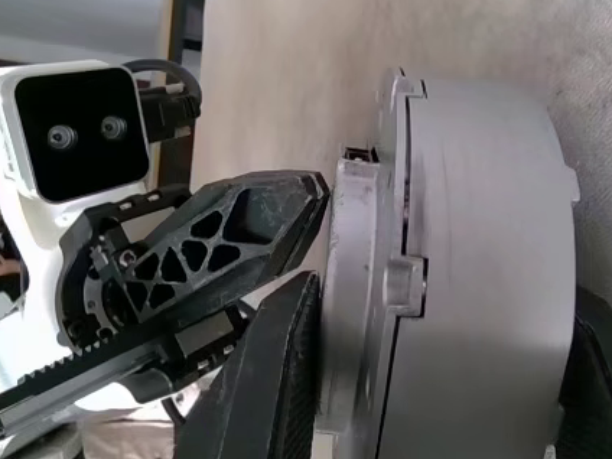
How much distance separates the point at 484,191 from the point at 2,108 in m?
0.15

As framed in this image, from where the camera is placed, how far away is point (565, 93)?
0.12 metres

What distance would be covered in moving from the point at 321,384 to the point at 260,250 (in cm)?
5.0

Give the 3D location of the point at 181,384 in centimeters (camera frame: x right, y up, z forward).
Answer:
(-3.5, -4.3, 16.5)

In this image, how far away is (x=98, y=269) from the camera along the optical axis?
0.16m

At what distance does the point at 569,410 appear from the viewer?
7.7 centimetres

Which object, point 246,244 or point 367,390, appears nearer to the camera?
point 367,390

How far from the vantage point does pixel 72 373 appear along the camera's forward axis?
151mm

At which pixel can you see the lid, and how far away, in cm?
(363, 295), 8.2 cm

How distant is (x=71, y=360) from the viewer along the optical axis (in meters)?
0.15

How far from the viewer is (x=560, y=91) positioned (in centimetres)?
11.8

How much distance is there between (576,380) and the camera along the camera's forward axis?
2.93 inches

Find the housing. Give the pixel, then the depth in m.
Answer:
[477, 295], 0.071 m

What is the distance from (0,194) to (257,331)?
0.446 feet

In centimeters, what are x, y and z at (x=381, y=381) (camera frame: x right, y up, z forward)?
(1.0, -2.0, 7.3)

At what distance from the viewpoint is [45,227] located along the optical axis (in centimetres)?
17.9

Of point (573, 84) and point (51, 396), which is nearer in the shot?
point (573, 84)

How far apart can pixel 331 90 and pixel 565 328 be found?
0.21 meters
